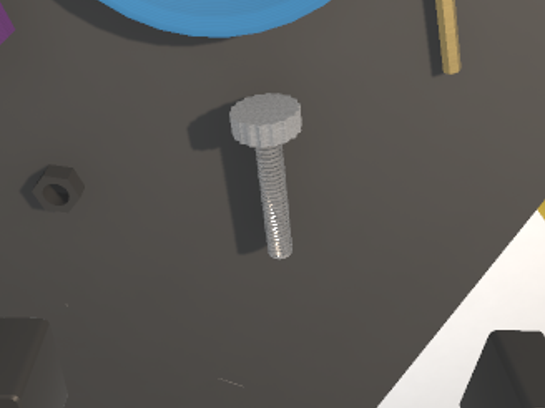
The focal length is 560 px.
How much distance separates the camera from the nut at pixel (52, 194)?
~34.8 centimeters.
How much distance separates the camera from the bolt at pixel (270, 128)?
~29.0 centimeters.
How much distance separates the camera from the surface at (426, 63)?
~31.2 centimeters.
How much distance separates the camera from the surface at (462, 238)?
~38.4 centimeters.
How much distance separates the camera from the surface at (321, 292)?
~41.1 centimeters.
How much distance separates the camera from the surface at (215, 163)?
~34.4 centimeters.
